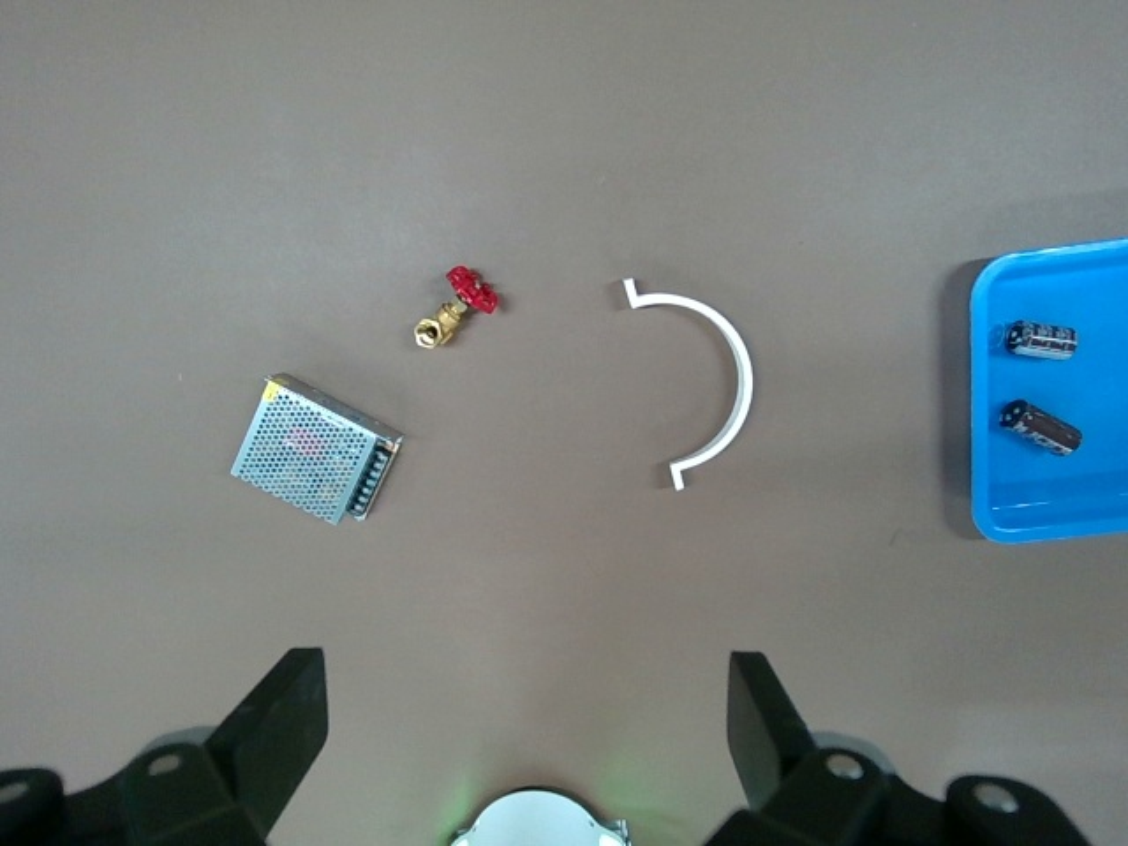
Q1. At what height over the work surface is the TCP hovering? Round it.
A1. 49 cm.

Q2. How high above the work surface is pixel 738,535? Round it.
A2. 0 cm.

